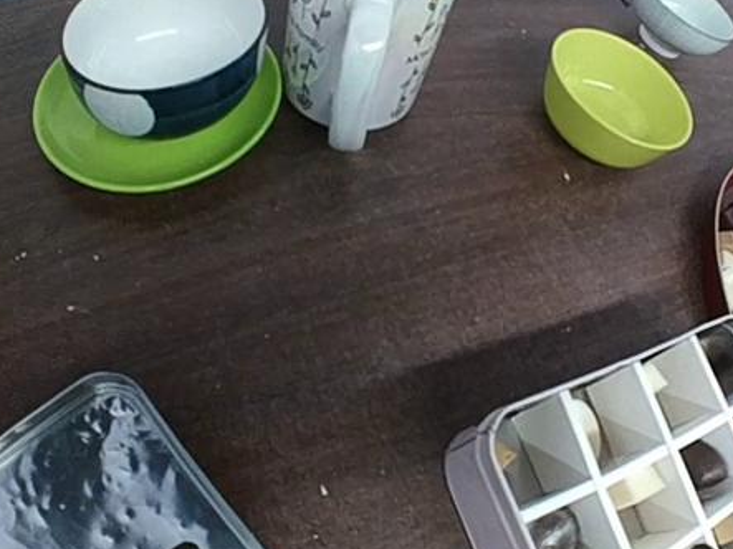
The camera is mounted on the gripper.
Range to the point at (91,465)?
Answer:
22.2 centimetres.
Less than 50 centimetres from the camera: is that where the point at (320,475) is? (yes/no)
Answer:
Yes
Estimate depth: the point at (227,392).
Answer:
Approximately 25.1 centimetres.
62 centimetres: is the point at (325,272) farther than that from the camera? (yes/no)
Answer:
No
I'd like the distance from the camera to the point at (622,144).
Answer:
The depth is 31.4 centimetres.
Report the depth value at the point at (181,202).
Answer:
The point at (181,202) sits about 29.3 centimetres away.
